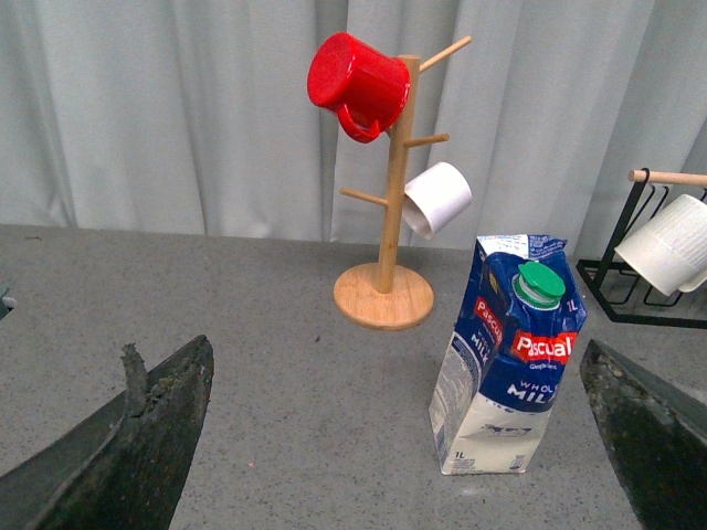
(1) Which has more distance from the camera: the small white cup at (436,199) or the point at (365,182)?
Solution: The point at (365,182).
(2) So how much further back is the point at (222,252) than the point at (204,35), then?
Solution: 4.1 in.
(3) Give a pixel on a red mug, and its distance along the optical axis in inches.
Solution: (359,77), 14.7 in
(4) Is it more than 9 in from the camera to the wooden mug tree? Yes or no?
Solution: Yes.
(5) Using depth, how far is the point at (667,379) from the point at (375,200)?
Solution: 15.3 in.
